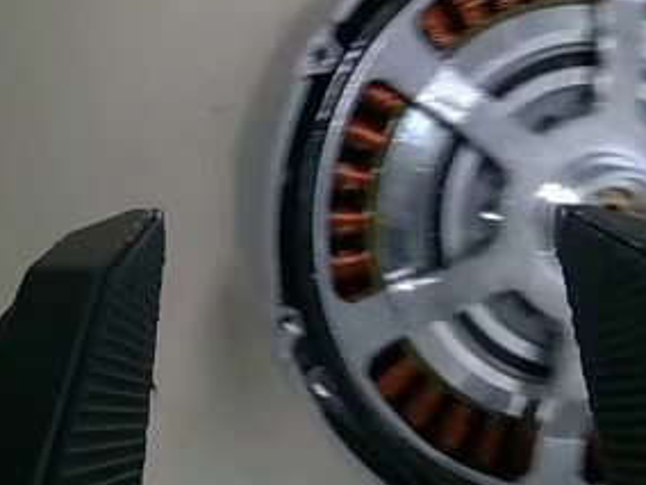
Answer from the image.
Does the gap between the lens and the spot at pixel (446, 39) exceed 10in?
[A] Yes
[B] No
B
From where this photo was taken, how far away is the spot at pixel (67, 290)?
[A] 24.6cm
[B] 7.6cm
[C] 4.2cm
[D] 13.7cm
B
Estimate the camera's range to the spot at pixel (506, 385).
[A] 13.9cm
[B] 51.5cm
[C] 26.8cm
A
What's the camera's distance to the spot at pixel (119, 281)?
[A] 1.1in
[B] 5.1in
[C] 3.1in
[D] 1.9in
C
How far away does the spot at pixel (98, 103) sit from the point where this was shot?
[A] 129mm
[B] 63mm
A
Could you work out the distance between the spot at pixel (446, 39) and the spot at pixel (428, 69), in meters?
0.005m
